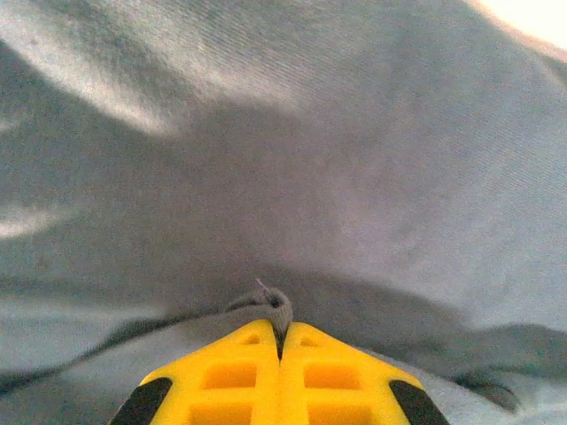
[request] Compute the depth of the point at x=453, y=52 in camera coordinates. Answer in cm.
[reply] It's 10.7 cm away.
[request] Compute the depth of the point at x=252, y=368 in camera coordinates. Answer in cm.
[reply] It's 7.1 cm away.
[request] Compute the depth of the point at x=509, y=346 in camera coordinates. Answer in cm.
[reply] It's 14.2 cm away.
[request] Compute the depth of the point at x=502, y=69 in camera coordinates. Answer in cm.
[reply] It's 11.1 cm away.
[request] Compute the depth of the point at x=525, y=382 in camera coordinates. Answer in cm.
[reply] It's 14.7 cm away.
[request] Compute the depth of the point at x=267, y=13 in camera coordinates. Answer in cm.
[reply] It's 9.2 cm away.
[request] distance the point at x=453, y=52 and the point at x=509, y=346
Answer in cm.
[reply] Straight line: 11.8 cm.
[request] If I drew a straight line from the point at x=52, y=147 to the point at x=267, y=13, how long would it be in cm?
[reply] Around 6.4 cm, point to point.
